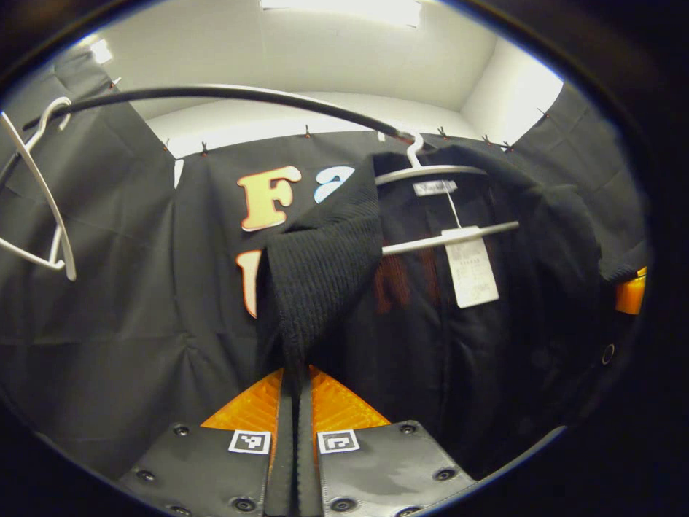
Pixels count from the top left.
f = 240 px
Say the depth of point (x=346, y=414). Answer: approx. 84mm
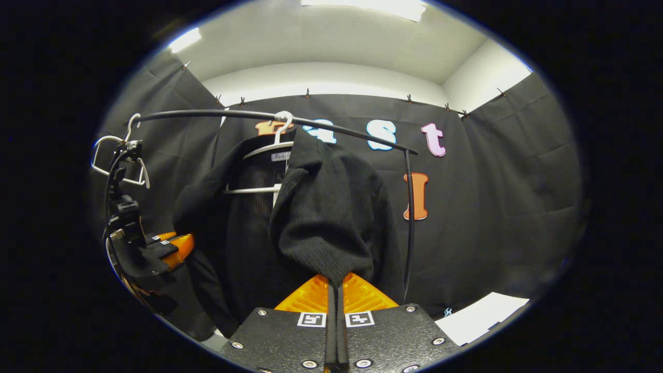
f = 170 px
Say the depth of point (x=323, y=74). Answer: approx. 1402mm
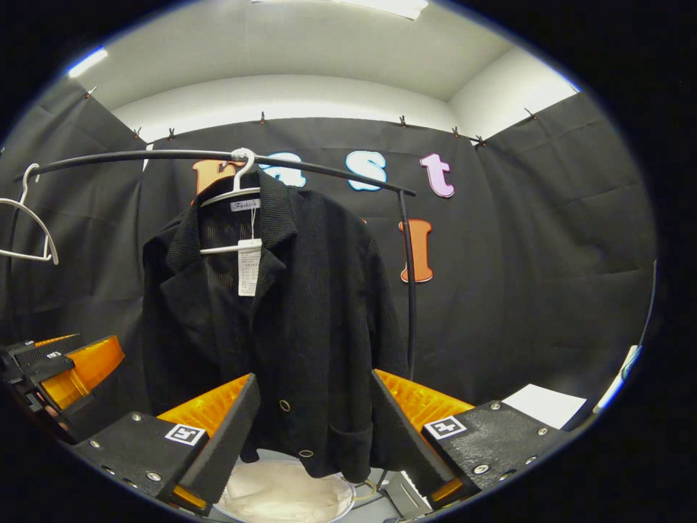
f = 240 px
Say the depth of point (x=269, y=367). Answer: approx. 297mm
